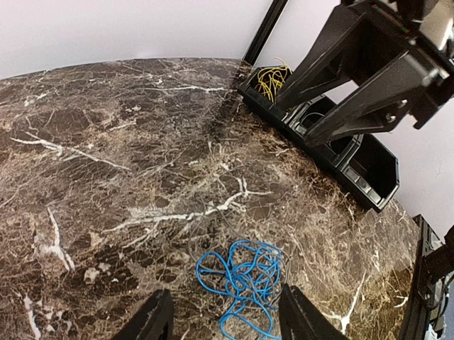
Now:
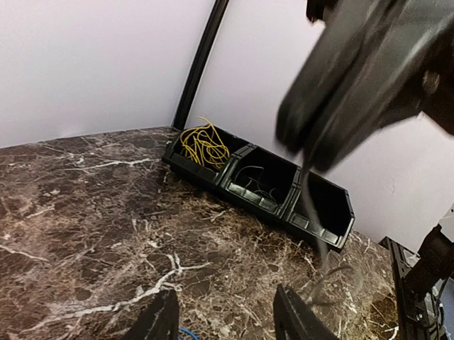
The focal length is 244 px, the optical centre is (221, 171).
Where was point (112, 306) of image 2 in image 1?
[186, 215]
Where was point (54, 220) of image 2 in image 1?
[137, 134]
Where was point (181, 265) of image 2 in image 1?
[247, 189]
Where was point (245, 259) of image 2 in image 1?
[300, 196]
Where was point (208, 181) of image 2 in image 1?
[278, 119]
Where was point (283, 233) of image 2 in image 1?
[334, 181]
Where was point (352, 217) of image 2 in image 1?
[397, 184]
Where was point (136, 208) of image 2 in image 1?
[212, 132]
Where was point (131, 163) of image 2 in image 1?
[207, 90]
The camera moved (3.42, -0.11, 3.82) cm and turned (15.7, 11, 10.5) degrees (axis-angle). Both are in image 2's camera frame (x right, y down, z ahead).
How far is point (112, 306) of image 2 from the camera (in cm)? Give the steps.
In image 1: (186, 215)
Lens distortion: too large to triangulate
Depth: about 19.1 cm
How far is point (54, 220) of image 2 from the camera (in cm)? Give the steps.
In image 1: (137, 134)
Lens distortion: too large to triangulate
Depth: about 25.1 cm
